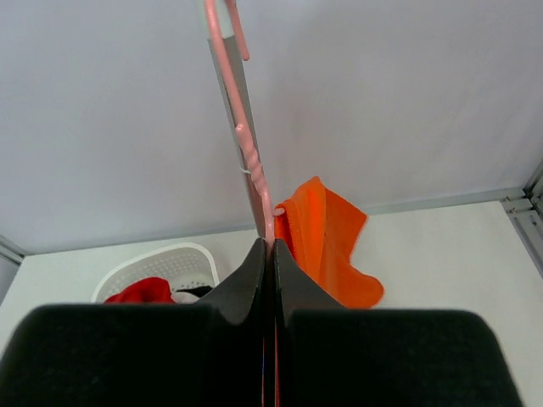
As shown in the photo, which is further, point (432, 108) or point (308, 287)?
point (432, 108)

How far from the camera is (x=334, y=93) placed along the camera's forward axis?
49.3 centimetres

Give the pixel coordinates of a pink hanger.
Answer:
[246, 144]

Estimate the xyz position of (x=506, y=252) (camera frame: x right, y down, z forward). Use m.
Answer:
(0.427, 0.086, 0.605)

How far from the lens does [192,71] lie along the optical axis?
45.6cm

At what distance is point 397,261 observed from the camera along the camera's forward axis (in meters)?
0.632

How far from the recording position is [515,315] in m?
0.540

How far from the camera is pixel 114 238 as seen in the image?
76.6 cm

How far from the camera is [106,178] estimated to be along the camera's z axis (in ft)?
2.013

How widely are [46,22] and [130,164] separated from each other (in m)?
0.244

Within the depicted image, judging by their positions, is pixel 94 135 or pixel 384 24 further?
pixel 94 135

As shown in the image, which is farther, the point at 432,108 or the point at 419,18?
the point at 432,108

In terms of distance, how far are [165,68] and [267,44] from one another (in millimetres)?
144

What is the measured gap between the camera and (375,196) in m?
0.689

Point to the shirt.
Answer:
(322,237)

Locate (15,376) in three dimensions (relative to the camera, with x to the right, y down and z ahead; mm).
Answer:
(-24, 16, 31)

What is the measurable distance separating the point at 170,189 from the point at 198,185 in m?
0.057

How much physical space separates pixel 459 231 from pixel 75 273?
2.713ft

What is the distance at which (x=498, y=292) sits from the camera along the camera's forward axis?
0.566 m
